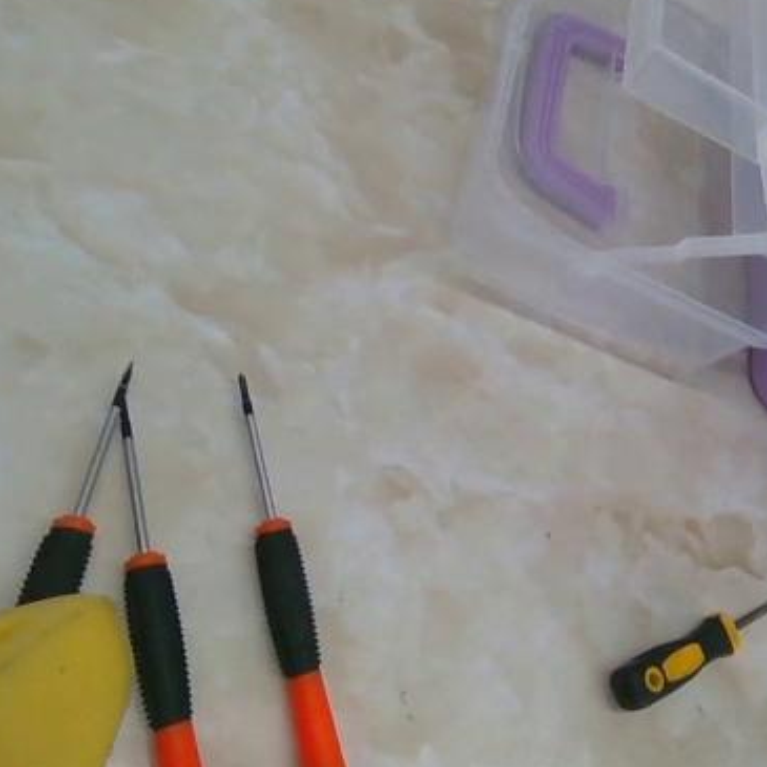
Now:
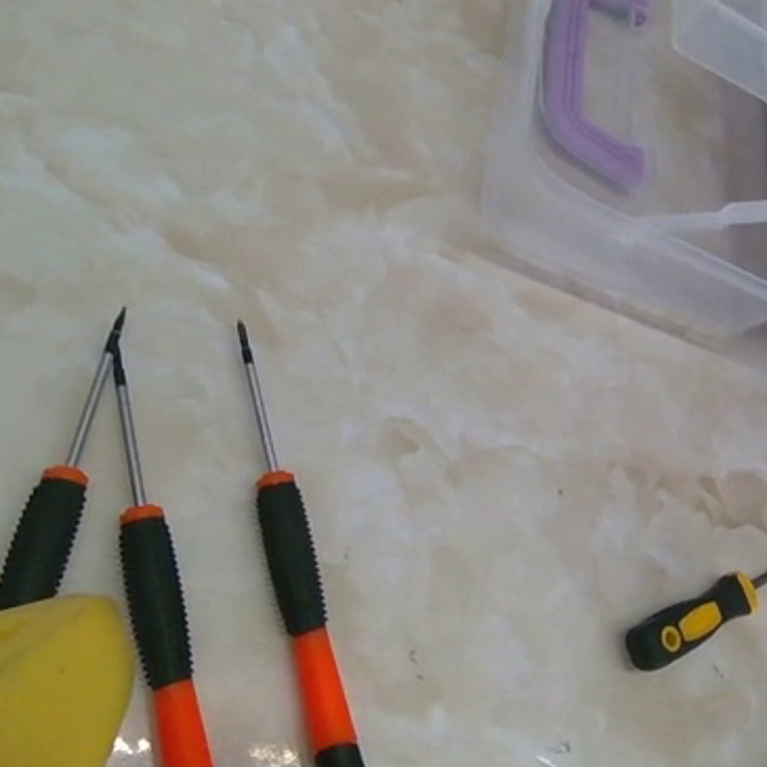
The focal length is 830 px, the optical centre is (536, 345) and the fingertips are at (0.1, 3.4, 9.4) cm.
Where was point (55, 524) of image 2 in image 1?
[63, 571]
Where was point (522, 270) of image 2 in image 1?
[512, 319]
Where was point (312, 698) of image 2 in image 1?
[306, 738]
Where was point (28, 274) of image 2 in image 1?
[41, 331]
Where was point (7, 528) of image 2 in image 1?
[18, 575]
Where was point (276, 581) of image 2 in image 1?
[273, 624]
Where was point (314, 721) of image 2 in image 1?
[307, 761]
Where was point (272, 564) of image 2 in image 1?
[269, 608]
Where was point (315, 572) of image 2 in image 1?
[310, 615]
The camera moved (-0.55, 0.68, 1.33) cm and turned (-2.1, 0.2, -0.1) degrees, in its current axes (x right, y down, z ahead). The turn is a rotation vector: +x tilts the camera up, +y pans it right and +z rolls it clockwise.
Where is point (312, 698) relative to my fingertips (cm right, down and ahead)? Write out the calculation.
Same point in image 1: (306, 738)
Lens distortion: small
With the camera's turn undone = (306, 738) rotated by (2.1, -0.2, 0.1) degrees = (306, 701)
Parallax in x = 306 − 312 = -6 px, too small to triangulate
Depth ≈ 22.0 cm
Right of the camera ≈ -6.0 cm
Down from the camera ≈ 9.5 cm
From the fingertips = (right, down, depth) − fingertips = (-6.0, 9.5, 22.0) − (0.1, 3.4, 9.4) = (-6.1, 6.1, 12.6) cm
If I closed now, would that point be between the fingertips? no
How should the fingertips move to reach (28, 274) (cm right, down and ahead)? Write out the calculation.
Same point in image 1: (41, 331)
Lens distortion: small
With the camera's turn undone = (41, 331) rotated by (2.1, -0.2, 0.1) degrees = (36, 300)
Parallax in y = 300 − 274 = 26 px
Pixels from centre = 300 − 345 = -45 px
Depth = (focal length × move down − pixels from centre × move ahead) ÷ parallax = (830 × 0.68 − (-45) × 1.33) ÷ 26 = (564.4 − (-59.85)) ÷ 26 = 624.25 ÷ 26 = 24.0 cm
Right of the camera ≈ -14.9 cm
Down from the camera ≈ -2.1 cm
From the fingertips = (right, down, depth) − fingertips = (-14.9, -2.1, 24.0) − (0.1, 3.4, 9.4) = (-15.0, -5.5, 14.6) cm
If I closed now, would that point be between the fingertips? no
